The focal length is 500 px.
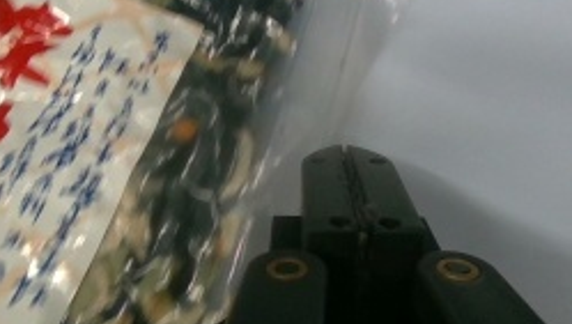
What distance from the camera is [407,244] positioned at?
0.076 meters

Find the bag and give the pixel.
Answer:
(37, 122)

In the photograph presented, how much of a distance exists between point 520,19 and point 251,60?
7.1cm

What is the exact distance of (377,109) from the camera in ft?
0.391

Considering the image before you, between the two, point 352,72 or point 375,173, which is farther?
point 352,72

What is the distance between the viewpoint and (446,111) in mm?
117

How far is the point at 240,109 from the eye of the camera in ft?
0.312

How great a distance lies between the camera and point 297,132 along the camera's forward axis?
103 millimetres

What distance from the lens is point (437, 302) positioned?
65 millimetres

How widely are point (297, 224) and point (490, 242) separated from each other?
4.7 cm

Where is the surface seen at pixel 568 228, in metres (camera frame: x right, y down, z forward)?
(0.061, 0.014, 0.106)

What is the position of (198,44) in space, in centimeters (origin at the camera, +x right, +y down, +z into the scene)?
(-1.7, -2.3, 10.0)

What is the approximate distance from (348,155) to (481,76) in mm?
43

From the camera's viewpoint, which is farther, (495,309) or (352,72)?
(352,72)

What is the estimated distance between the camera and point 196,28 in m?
0.108

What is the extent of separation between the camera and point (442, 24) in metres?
0.125

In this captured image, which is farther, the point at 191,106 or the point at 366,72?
the point at 366,72

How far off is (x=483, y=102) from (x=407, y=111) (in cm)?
1.8
